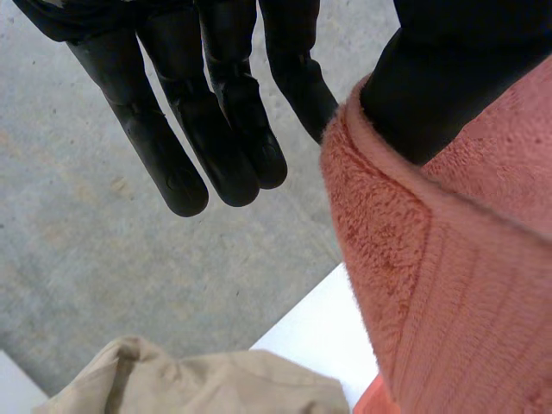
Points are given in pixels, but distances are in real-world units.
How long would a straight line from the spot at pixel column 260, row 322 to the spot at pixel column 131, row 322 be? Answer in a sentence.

The segment joining the spot at pixel column 260, row 322 and the spot at pixel column 131, row 322 has a length of 246 mm.

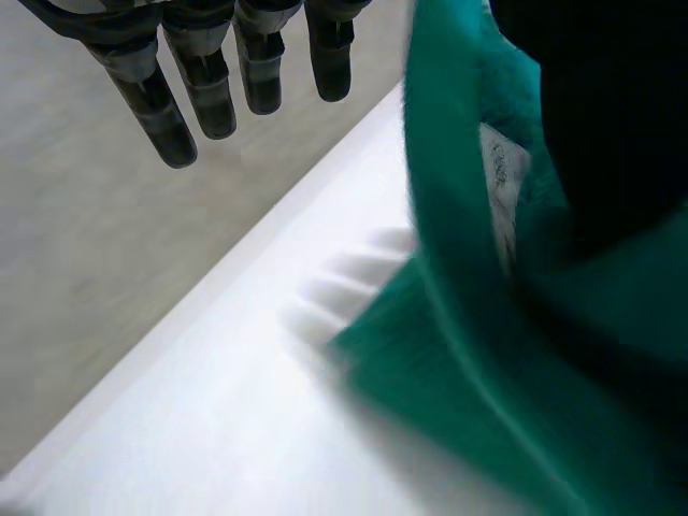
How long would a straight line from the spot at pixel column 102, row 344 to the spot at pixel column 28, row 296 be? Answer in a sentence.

The segment joining the spot at pixel column 102, row 344 and the spot at pixel column 28, row 296 has a length of 101 mm.

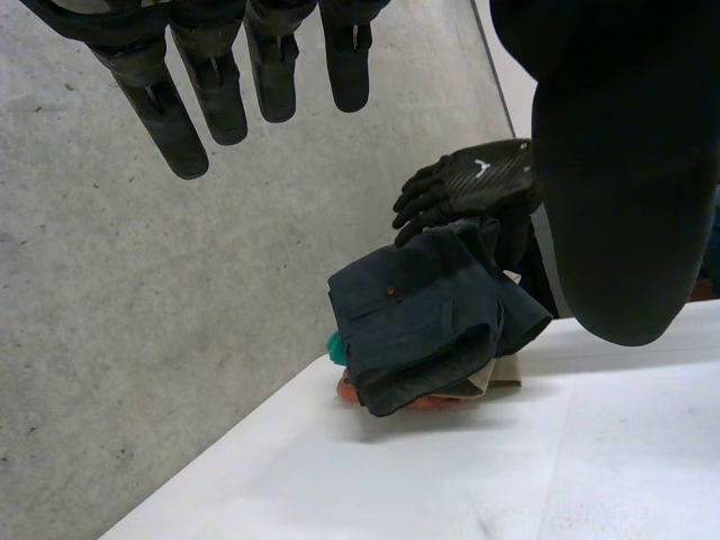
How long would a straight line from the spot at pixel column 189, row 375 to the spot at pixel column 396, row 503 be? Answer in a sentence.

The segment joining the spot at pixel column 189, row 375 and the spot at pixel column 396, row 503 has a length of 435 mm.

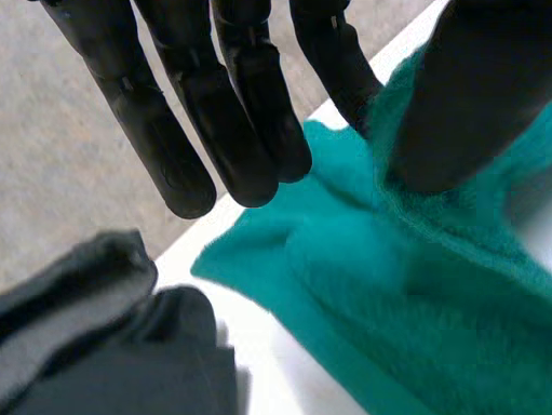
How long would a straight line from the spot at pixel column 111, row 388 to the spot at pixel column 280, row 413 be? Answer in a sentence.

The segment joining the spot at pixel column 111, row 388 and the spot at pixel column 280, row 413 has a length of 83 mm.

